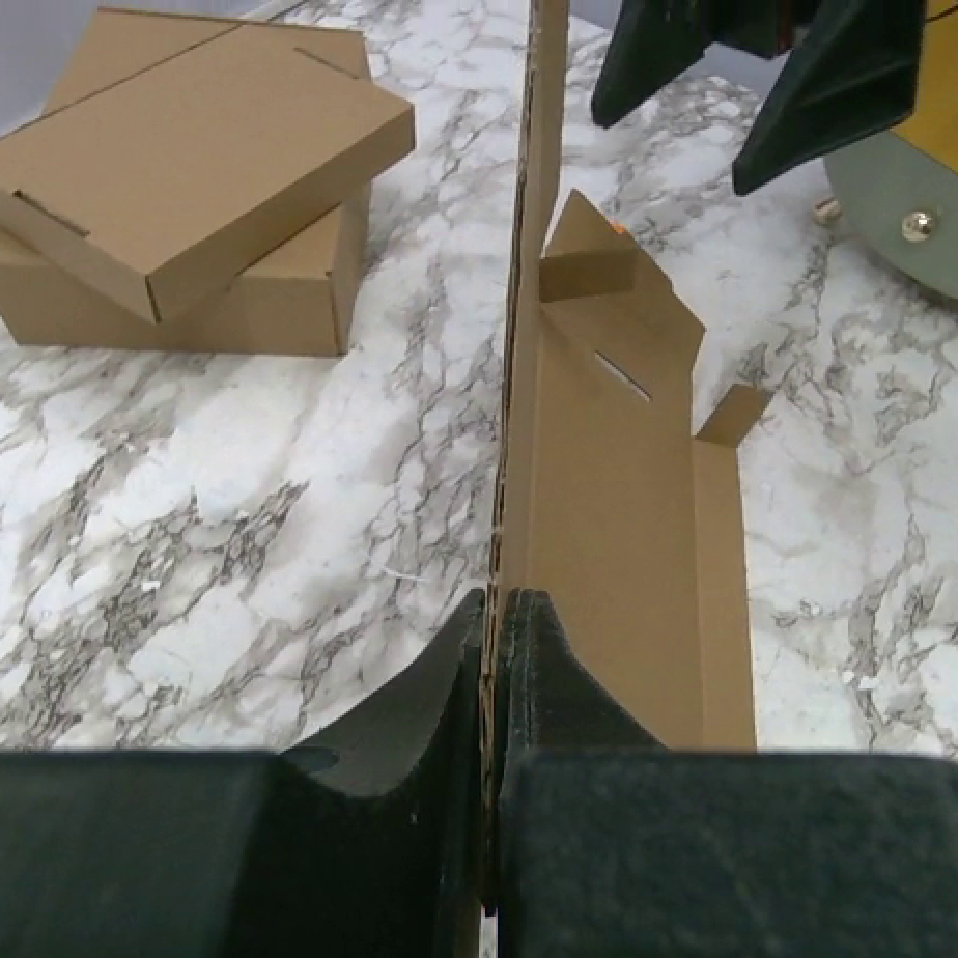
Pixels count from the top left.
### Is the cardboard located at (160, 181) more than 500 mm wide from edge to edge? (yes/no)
No.

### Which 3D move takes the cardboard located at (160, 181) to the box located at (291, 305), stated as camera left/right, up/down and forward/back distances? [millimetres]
56 mm right / 55 mm down / 38 mm forward.

